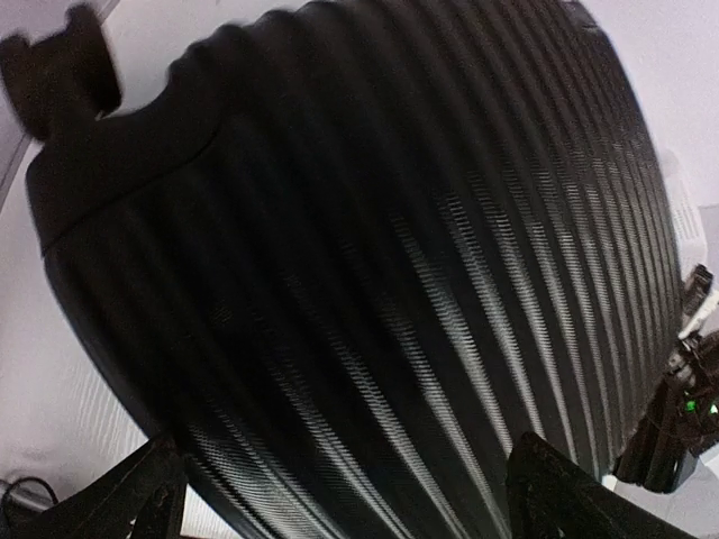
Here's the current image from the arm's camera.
The camera's distance to the spot at pixel (166,39) comes out to 29.4 centimeters.
From the camera's viewpoint, the closer of the spot at pixel (43,307) and the spot at pixel (636,76) is the spot at pixel (43,307).
The spot at pixel (234,247) has a depth from the camera of 10.8 centimeters.
The direct distance between the spot at pixel (43,307) and the spot at pixel (234,247) works out to 26.6 centimeters.
Seen from the camera, the spot at pixel (148,174) lies at a depth of 10.1 centimeters.
